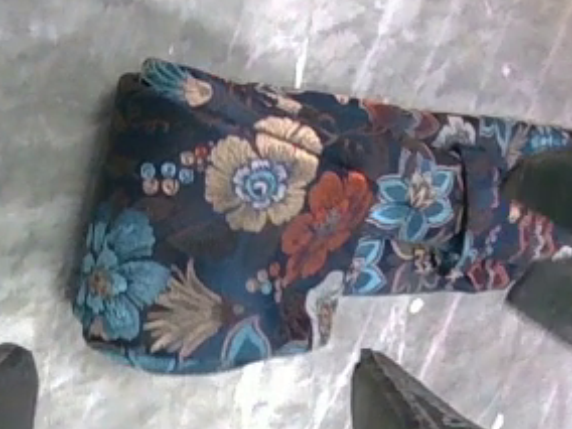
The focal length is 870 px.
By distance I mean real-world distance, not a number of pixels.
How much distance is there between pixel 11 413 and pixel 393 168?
0.544 ft

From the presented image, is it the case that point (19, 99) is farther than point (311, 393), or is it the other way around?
point (311, 393)

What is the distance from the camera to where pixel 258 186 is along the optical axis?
0.590 feet

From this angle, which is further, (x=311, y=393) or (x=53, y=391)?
(x=311, y=393)

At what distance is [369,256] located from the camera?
0.282 metres

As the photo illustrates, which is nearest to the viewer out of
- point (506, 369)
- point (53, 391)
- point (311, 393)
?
point (53, 391)

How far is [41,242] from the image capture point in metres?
0.197

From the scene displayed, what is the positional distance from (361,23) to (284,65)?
0.035 metres

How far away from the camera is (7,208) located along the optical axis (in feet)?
0.617

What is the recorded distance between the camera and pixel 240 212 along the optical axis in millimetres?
179

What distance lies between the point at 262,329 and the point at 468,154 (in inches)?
5.43

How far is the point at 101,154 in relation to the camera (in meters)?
0.205

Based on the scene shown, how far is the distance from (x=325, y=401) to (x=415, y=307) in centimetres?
5.4

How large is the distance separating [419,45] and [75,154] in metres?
0.138

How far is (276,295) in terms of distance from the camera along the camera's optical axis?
190 millimetres

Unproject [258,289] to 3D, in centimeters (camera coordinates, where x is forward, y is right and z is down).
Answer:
(18.6, -0.6, 1.6)

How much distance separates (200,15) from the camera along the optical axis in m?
0.219

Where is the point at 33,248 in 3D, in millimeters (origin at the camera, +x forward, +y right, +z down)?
(195, -58, 8)

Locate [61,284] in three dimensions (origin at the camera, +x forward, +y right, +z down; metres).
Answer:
(0.203, -0.054, 0.017)

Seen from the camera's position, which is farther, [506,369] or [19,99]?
[506,369]

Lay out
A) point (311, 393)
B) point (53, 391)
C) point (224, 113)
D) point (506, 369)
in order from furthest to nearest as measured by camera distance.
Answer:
point (506, 369)
point (311, 393)
point (53, 391)
point (224, 113)

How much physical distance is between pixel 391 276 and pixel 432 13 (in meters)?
0.088

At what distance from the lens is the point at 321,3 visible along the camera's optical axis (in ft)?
0.828
